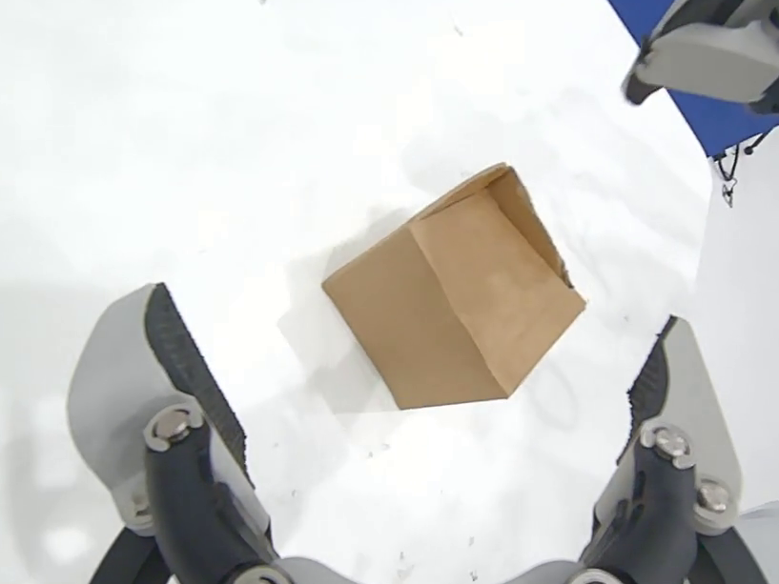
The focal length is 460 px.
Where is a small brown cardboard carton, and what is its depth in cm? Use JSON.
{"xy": [490, 303], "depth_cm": 19.6}
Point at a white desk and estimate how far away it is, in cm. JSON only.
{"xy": [117, 27], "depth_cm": 20.4}
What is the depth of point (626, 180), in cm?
46.3
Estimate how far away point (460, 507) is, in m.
0.252
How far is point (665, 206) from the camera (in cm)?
50.2
